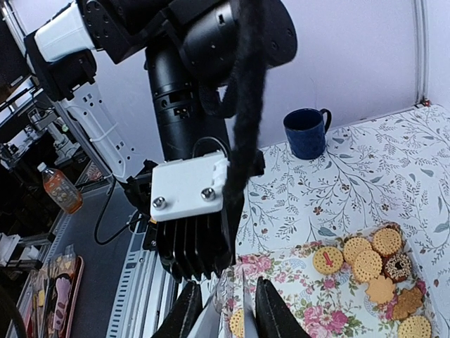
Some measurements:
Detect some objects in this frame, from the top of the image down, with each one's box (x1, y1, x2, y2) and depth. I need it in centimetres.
- dark blue mug: [283, 108, 332, 160]; 46.1 cm
- round cookie: [382, 221, 401, 234]; 30.9 cm
- round cookie: [373, 228, 402, 257]; 29.6 cm
- round cookie: [343, 237, 372, 265]; 31.8 cm
- floral tray: [219, 237, 440, 338]; 27.2 cm
- round cookie: [313, 246, 344, 275]; 32.3 cm
- round cookie: [353, 250, 382, 283]; 27.9 cm
- round cookie: [384, 253, 412, 282]; 25.6 cm
- round cookie: [366, 275, 396, 305]; 24.8 cm
- brown flower-shaped cookie: [392, 287, 423, 320]; 21.8 cm

